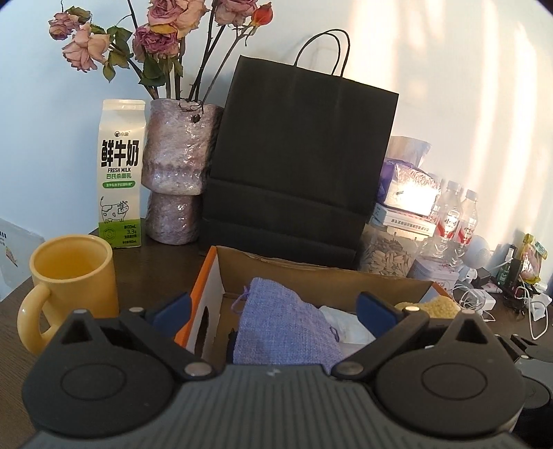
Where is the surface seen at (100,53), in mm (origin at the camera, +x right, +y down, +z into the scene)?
(-238, -243, 229)

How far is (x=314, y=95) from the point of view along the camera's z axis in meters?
0.341

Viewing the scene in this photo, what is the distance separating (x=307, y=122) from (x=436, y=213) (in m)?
0.339

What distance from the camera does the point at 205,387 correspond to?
1.97 inches

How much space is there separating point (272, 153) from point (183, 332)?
0.283 meters

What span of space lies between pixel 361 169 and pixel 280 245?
17.5 cm

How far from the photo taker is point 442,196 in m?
0.470

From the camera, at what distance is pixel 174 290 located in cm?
31.5

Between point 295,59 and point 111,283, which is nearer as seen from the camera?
point 111,283

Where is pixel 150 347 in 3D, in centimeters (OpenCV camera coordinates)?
(-3.7, 3.5, 6.5)

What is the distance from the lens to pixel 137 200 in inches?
14.16

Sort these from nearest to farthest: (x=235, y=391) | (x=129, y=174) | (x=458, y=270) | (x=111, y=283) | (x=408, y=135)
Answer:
1. (x=235, y=391)
2. (x=111, y=283)
3. (x=129, y=174)
4. (x=408, y=135)
5. (x=458, y=270)

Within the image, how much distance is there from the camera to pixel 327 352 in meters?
0.187

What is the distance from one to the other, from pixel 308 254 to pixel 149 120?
338 mm

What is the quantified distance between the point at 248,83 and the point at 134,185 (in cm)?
23.0

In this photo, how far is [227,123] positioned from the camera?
35.5 cm

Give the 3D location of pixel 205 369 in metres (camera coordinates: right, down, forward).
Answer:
(-0.017, 0.035, 0.058)

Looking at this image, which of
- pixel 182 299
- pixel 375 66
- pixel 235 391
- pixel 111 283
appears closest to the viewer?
pixel 235 391

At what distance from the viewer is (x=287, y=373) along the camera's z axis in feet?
0.185

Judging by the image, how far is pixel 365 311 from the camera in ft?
0.397

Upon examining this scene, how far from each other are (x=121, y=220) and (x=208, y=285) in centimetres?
21.4

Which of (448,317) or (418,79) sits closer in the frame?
(448,317)

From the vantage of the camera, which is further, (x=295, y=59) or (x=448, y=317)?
(x=295, y=59)
